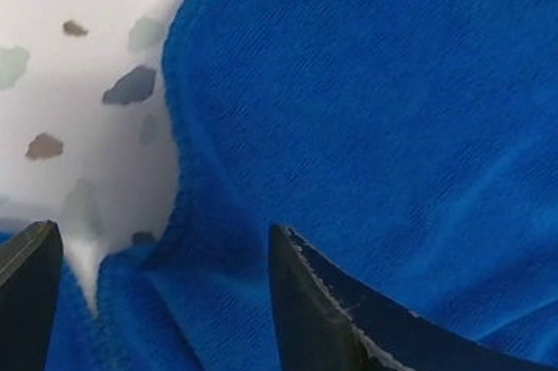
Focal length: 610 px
Operator: Please report the left/right offset of the plain royal-blue soft cloth towel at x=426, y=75 from the gripper.
Robot: 7.5 centimetres right
Operator: find the forward offset of the plain royal-blue soft cloth towel from the fingertips along the gripper's pointing direction
Robot: approximately 4.8 centimetres
